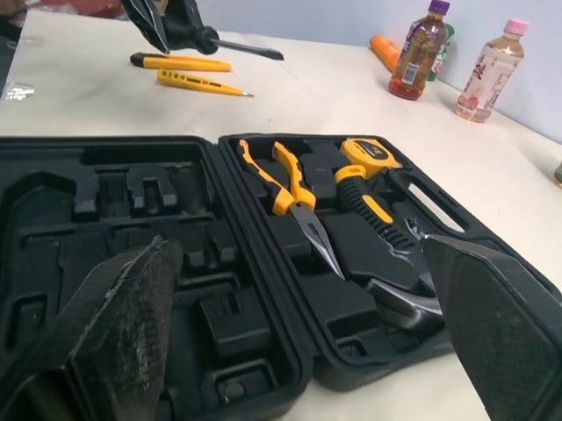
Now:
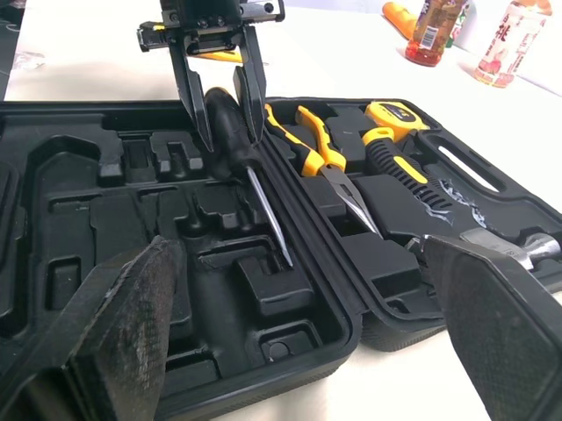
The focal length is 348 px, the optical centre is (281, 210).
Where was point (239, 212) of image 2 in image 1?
[206, 250]
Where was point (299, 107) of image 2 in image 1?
[276, 143]
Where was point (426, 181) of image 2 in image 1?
[391, 221]
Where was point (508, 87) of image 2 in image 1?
[486, 122]
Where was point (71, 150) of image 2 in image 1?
[48, 185]
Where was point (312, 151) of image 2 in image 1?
[282, 189]
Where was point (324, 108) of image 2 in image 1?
[300, 144]
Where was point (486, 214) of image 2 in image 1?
hidden
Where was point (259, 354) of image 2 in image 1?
[214, 395]
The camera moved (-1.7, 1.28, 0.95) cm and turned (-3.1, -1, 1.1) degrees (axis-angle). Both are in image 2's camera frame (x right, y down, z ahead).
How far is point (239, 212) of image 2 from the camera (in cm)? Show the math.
Match in image 1: (206, 250)
Lens distortion: small
Corrected for the turn = (206, 250) rotated by (3.1, 1, -1.1) degrees = (213, 232)
Disparity in x = 213 − 239 = -26 px
Pixels from centre = 213 − 281 = -68 px
Depth = (focal length × move right − pixels from centre × move ahead) / disparity = (348 × (-1.7) − (-68) × 0.95) / (-26) = (-591.6 − (-64.6)) / (-26) = -527 / (-26) = 20.3 cm
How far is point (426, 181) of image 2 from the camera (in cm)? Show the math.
Match in image 1: (391, 221)
Lens distortion: small
Corrected for the turn = (391, 221) rotated by (3.1, 1, -1.1) degrees = (398, 200)
Disparity in x = 398 − 426 = -28 px
Pixels from centre = 398 − 281 = 117 px
Depth = (focal length × move right − pixels from centre × move ahead) / disparity = (348 × (-1.7) − 117 × 0.95) / (-28) = (-591.6 − 111.15) / (-28) = -702.75 / (-28) = 25.1 cm
